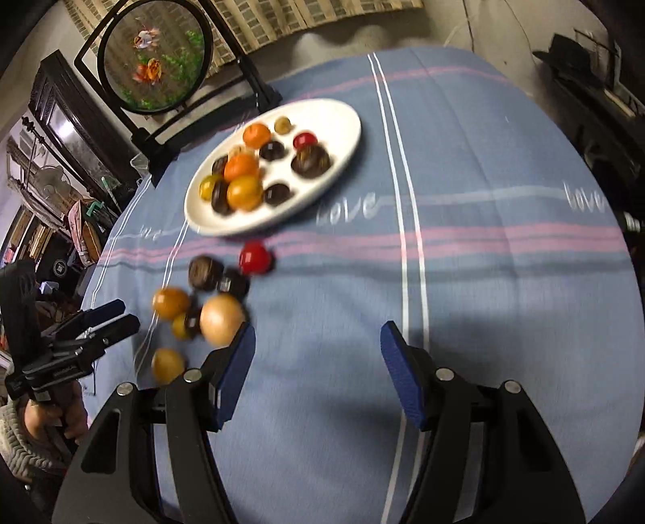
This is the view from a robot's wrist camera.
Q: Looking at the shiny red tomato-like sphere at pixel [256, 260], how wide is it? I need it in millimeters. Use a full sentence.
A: The shiny red tomato-like sphere at pixel [256, 260] has a width of 31 mm.
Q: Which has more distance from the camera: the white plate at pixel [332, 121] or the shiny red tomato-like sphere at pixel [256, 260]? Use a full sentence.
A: When the shiny red tomato-like sphere at pixel [256, 260] and the white plate at pixel [332, 121] are compared by camera distance, the farther is the white plate.
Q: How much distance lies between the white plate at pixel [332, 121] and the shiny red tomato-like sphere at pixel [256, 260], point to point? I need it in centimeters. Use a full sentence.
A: The segment joining the white plate at pixel [332, 121] and the shiny red tomato-like sphere at pixel [256, 260] has a length of 22.2 cm.
